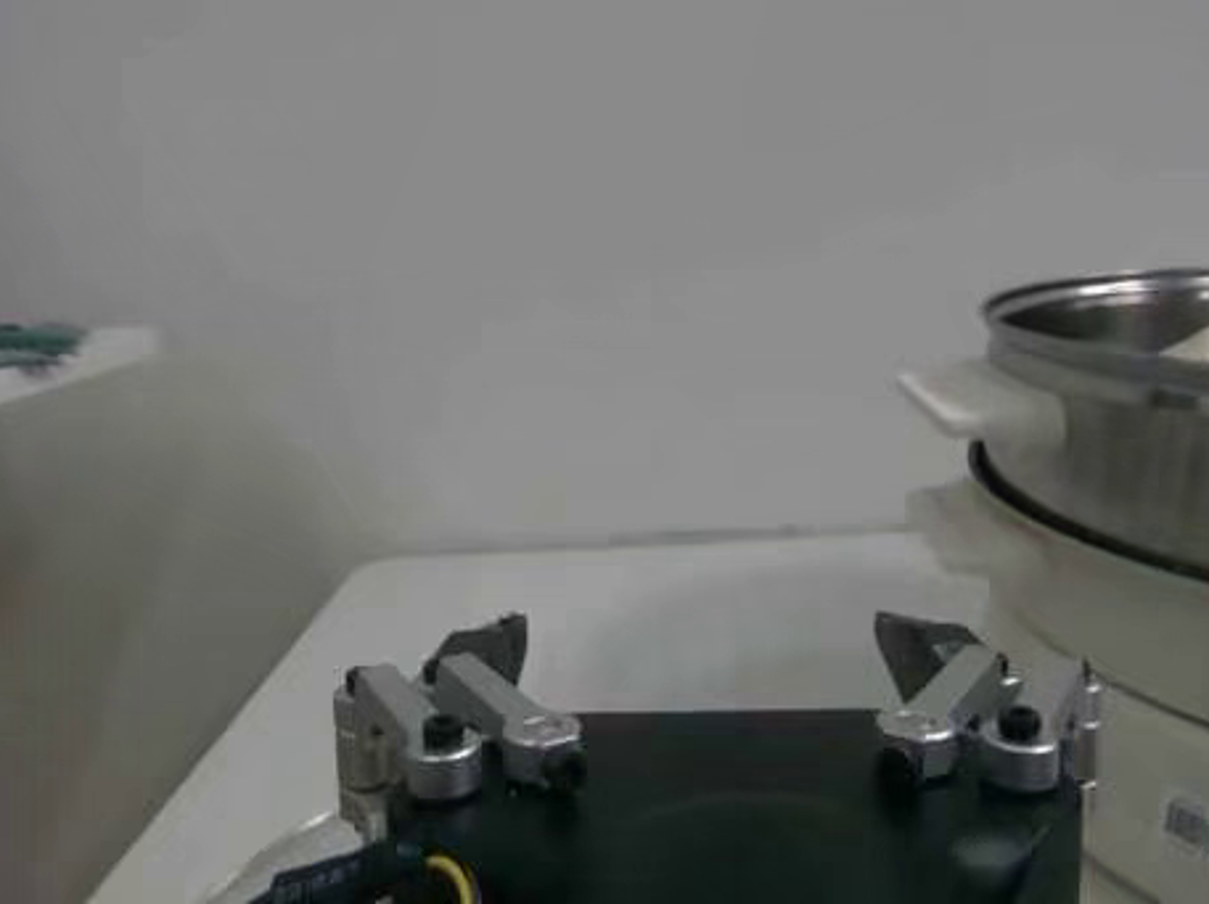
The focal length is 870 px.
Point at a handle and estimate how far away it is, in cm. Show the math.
Pixel: (977, 403)
Opposite edges: (910, 398), (1063, 407)
Size in pixels = sqrt((1063 - 910)^2 + (407 - 398)^2) = 153 px
Physical size: about 5.9 cm
Distance from the camera = focal length * physical size / size in pixels = 870 * 5.9 / 153 = 33.5 cm
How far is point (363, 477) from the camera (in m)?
0.71
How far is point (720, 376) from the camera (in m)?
0.68
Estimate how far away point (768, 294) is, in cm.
66.5
